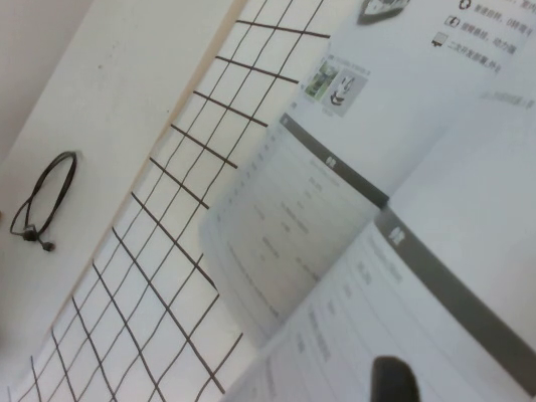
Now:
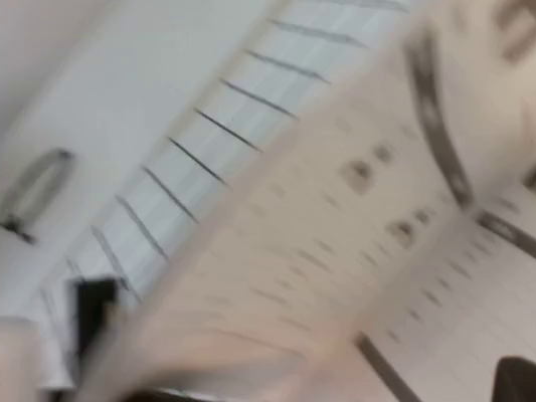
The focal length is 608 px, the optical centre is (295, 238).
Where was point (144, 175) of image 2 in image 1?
[151, 165]
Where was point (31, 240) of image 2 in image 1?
[50, 248]
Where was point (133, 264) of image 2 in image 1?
[150, 259]
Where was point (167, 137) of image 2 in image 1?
[169, 125]
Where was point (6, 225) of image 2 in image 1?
[25, 236]
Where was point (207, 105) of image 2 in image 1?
[201, 82]
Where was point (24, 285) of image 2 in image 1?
[49, 294]
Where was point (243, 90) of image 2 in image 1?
[238, 63]
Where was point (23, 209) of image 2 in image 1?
[39, 217]
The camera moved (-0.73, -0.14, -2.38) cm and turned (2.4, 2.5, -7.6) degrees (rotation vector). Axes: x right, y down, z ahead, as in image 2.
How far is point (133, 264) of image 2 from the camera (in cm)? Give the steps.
Match in image 1: (150, 259)
Lens distortion: small
Corrected for the turn = (150, 259) rotated by (-2.4, -2.5, 7.6) degrees = (118, 263)
Shift in x = 118 - 133 = -15 px
Pixels from centre = 118 - 295 = -177 px
Depth = (focal length * move right - pixels from centre * move ahead) / shift = (608 * (-0.73) - (-177) * (-2.38)) / (-15) = (-443.84 - 421.26) / (-15) = -865.1 / (-15) = 57.7 cm
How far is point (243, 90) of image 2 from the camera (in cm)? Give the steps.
Match in image 1: (238, 63)
Lens distortion: small
Corrected for the turn = (238, 63) rotated by (-2.4, -2.5, 7.6) degrees = (234, 82)
Shift in x = 234 - 243 = -9 px, too small to triangulate
Depth: about 60.7 cm
